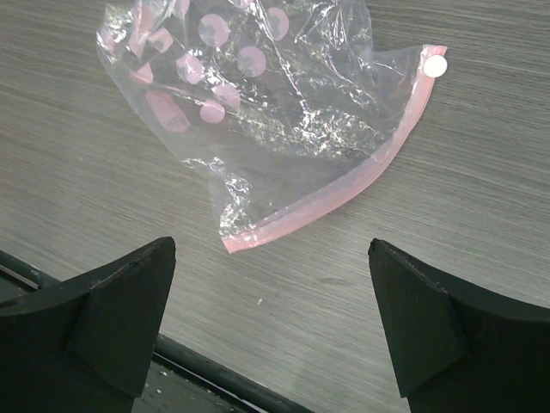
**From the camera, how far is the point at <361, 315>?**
about 0.334 metres

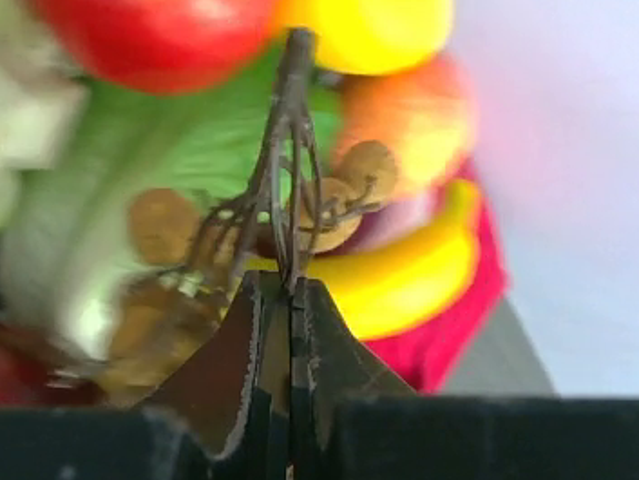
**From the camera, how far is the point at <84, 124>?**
about 0.261 metres

